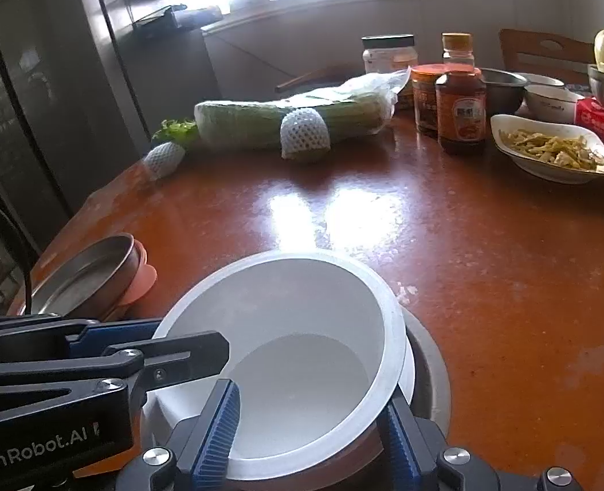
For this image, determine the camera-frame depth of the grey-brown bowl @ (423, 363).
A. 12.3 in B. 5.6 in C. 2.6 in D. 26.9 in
B
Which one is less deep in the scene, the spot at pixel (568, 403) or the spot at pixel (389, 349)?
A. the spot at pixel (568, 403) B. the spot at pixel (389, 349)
B
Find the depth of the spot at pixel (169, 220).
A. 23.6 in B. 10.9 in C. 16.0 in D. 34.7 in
C
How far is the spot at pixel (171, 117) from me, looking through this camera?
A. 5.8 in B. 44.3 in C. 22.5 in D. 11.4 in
B
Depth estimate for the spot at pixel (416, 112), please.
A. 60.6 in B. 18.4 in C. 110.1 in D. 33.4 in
B
